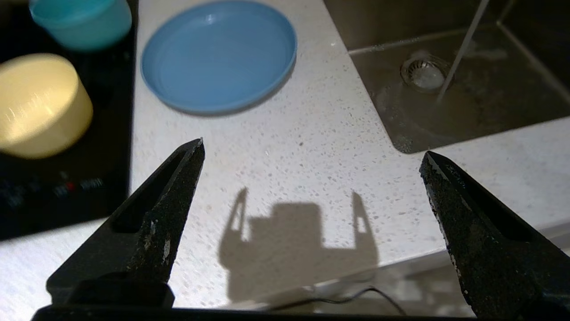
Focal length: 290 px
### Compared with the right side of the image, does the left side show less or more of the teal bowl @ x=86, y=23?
More.

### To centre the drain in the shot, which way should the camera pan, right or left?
Right.

